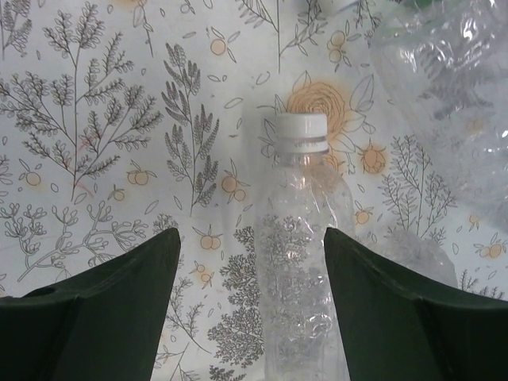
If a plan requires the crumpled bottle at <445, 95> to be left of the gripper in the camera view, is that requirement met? no
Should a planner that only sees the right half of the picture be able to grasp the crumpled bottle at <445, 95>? yes
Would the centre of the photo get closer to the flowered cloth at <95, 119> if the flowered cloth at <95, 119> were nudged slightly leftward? no
